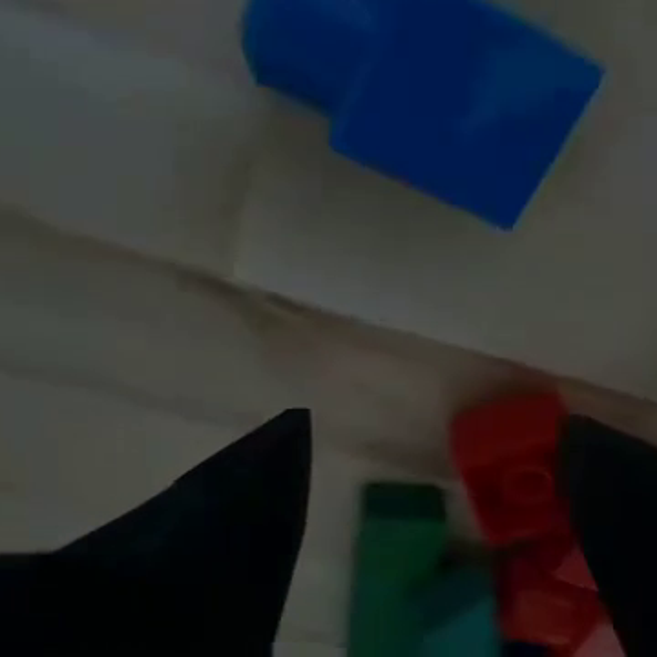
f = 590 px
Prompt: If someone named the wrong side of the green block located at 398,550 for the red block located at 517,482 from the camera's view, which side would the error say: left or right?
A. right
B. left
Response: B

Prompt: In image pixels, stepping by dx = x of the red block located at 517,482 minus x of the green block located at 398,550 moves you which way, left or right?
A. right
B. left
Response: A

